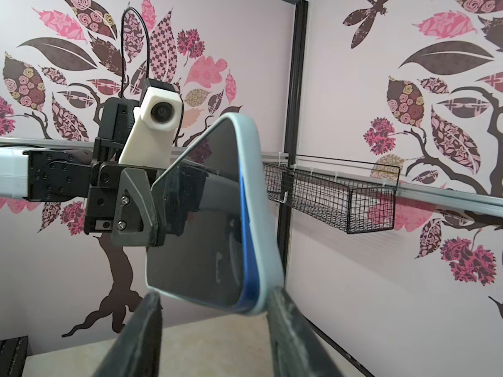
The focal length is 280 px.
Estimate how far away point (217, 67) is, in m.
0.85
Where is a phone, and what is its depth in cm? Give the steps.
Pixel: (213, 265)
Edges: (191, 145), (220, 308)
Size in pixels = √((220 − 191)² + (308 − 145)²) = 166 px
Real size ≈ 7.6 cm
Depth = focal length × real size / size in pixels = 280 × 7.6 / 166 = 12.8 cm
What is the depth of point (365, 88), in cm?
73.4
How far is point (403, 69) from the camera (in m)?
0.65
